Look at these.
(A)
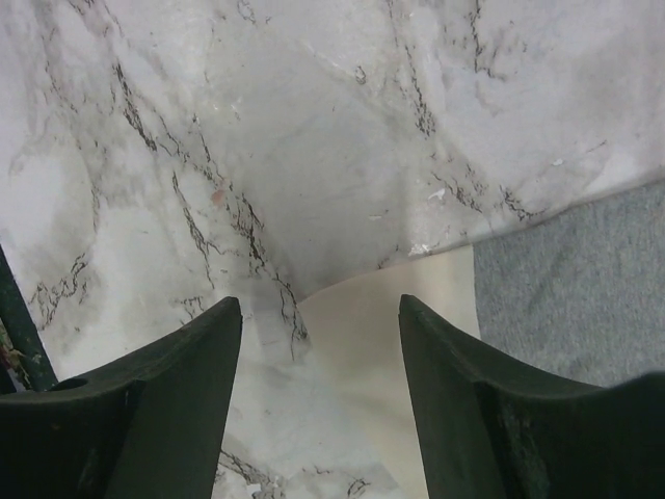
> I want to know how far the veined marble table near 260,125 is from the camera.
14.7 centimetres
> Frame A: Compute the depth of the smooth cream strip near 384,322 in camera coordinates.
17.2 centimetres
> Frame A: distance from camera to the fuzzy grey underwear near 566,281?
16.6 centimetres
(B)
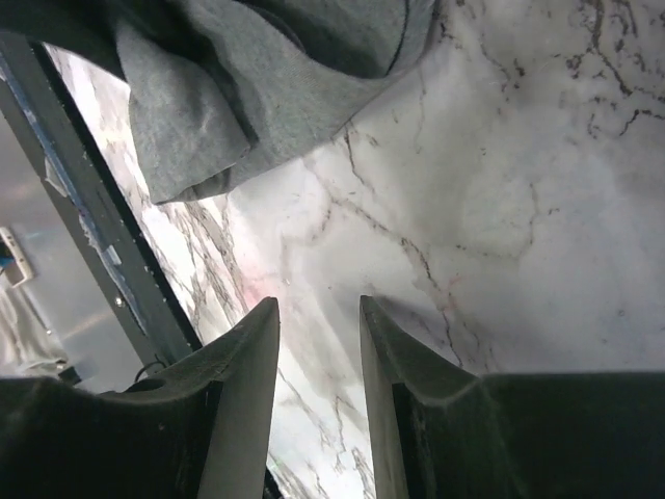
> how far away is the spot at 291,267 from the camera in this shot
17.7 centimetres
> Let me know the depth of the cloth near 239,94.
13.7 centimetres
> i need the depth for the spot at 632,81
7.9 centimetres
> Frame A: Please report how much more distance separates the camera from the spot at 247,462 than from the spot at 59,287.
2.8 centimetres
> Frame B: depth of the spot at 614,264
9.4 centimetres
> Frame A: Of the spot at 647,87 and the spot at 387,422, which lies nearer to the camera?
The spot at 647,87
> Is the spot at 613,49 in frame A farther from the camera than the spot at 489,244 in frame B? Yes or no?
Yes
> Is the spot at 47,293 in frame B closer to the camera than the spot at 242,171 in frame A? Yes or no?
No
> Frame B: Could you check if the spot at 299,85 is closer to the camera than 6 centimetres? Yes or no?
No
